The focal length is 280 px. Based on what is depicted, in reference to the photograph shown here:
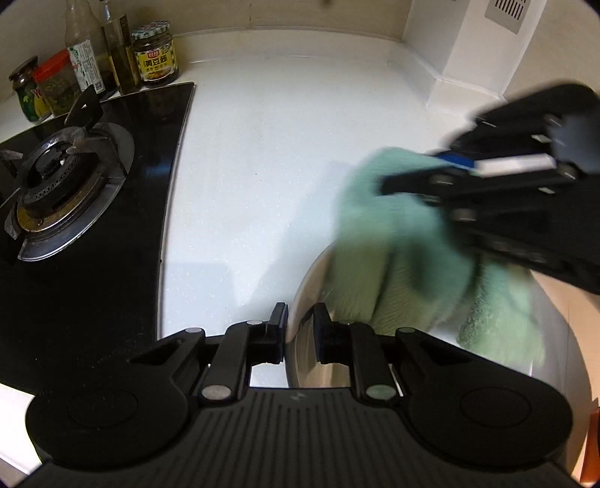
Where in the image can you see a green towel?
(398, 240)

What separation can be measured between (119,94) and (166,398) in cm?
47.0

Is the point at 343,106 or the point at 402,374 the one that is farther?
the point at 343,106

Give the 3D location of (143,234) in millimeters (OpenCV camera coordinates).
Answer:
(-136, -10, 216)

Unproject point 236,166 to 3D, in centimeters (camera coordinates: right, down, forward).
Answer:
(-6.5, -7.9, 26.9)

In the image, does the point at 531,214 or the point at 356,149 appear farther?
the point at 356,149

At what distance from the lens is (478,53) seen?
28.7 cm

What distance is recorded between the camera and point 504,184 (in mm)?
86

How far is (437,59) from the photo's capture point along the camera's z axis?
0.328m

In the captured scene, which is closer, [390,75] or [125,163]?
[125,163]

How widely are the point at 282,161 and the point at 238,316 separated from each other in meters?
0.160

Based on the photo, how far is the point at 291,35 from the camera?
14.78 inches

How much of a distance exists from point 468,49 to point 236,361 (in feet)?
1.542

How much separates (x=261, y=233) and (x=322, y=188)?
0.252ft

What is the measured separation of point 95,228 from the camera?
213 millimetres

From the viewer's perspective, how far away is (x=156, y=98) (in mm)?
317

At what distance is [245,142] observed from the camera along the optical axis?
28.7 centimetres

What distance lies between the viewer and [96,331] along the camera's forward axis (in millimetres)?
171
